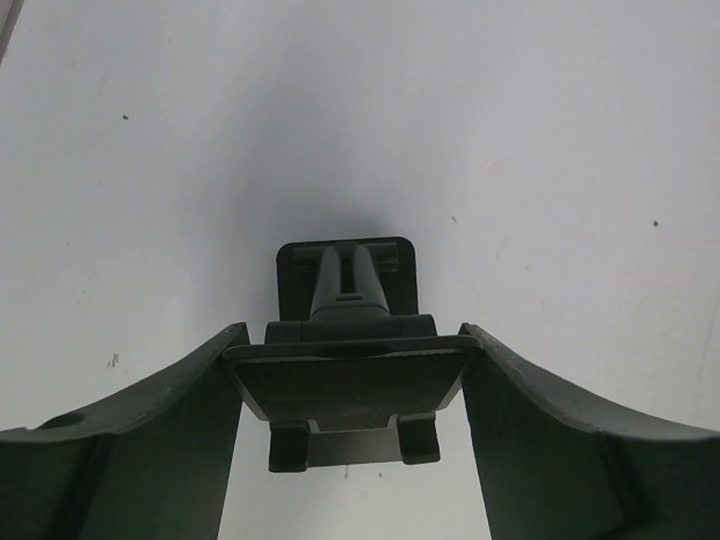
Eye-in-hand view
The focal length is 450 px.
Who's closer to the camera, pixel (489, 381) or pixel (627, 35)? When pixel (489, 381) and pixel (627, 35) are compared by distance to the camera, the closer is pixel (489, 381).
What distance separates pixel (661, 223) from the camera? In this image, the depth of pixel (661, 223) is roughly 10.3 inches.
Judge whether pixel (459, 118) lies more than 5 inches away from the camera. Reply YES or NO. YES
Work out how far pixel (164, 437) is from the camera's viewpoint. Pixel (164, 437) appears at a camera distance of 3.4 inches.
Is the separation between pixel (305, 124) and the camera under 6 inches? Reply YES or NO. NO
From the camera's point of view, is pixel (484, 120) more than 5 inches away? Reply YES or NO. YES
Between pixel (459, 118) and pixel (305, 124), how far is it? The Euclidean distance from pixel (305, 124) to pixel (459, 118) measures 3.4 inches.
